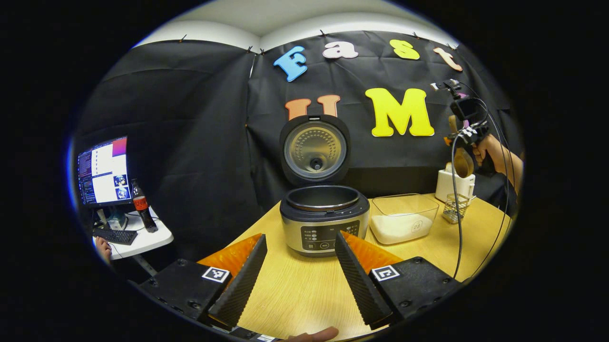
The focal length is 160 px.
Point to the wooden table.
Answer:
[305,289]

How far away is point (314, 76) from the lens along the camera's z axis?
0.705 m

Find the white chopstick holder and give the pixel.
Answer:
(452, 216)

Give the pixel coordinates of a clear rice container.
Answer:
[403,220]

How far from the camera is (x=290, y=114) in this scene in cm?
78.5

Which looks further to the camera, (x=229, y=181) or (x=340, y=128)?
(x=229, y=181)

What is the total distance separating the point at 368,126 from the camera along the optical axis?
0.653 metres

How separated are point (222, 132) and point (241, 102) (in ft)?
0.875

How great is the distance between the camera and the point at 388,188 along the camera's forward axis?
2.248 ft

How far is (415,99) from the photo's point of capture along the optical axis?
0.497m

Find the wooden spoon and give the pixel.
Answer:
(462, 163)

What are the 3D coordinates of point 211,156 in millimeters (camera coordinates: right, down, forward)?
(-521, -104, 731)

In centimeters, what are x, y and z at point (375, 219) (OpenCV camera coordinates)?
(20.1, 15.0, 36.7)

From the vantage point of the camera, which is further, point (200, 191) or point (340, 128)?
point (200, 191)

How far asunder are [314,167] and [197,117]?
74.8cm

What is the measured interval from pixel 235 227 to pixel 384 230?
2.780 ft

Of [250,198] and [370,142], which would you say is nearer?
[370,142]

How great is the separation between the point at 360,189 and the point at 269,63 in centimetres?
111.5

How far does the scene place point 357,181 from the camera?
724 millimetres

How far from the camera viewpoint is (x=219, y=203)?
2.510ft

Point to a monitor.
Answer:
[104,171]

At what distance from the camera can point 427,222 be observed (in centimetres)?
27.7

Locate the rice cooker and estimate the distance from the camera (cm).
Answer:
(323,223), 26.2 cm
